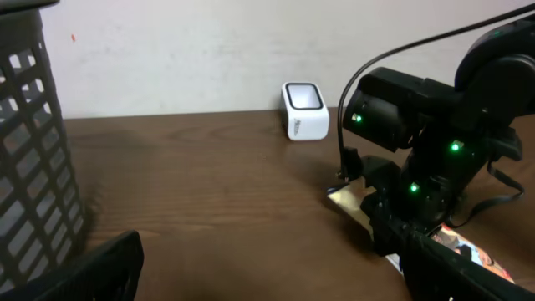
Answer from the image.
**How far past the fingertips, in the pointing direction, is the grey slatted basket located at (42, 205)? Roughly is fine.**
12 centimetres

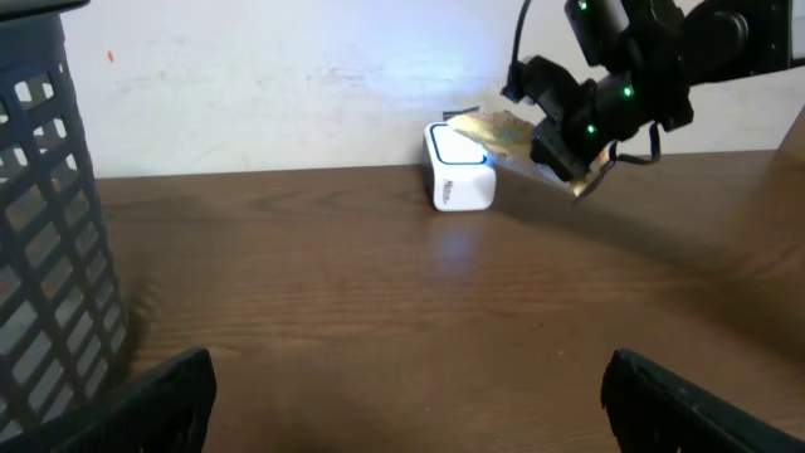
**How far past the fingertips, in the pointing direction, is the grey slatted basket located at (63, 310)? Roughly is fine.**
12 centimetres

